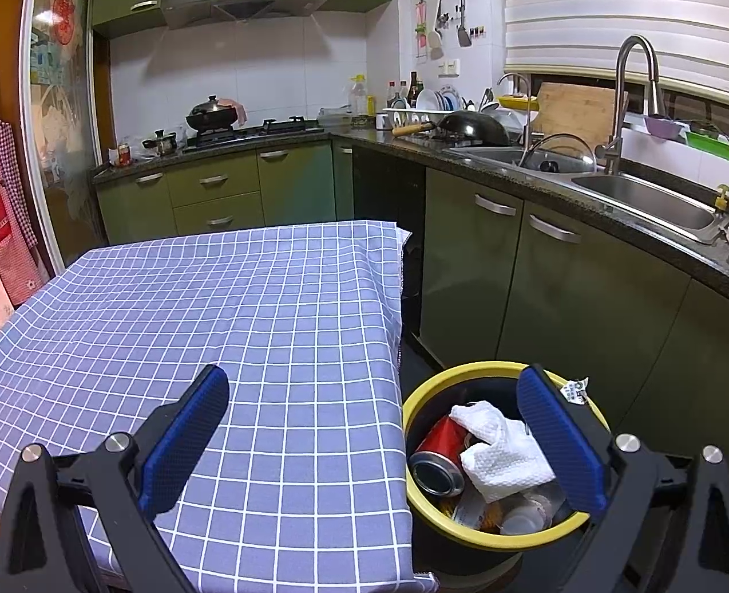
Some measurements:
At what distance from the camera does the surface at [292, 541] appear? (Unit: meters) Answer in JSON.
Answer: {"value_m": 0.197}
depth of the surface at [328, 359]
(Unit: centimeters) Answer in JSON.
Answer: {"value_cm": 36.3}
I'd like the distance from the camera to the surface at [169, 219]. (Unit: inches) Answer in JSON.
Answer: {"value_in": 62.0}
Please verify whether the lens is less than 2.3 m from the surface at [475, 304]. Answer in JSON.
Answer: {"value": true}
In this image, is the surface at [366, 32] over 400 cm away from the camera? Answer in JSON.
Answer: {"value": false}
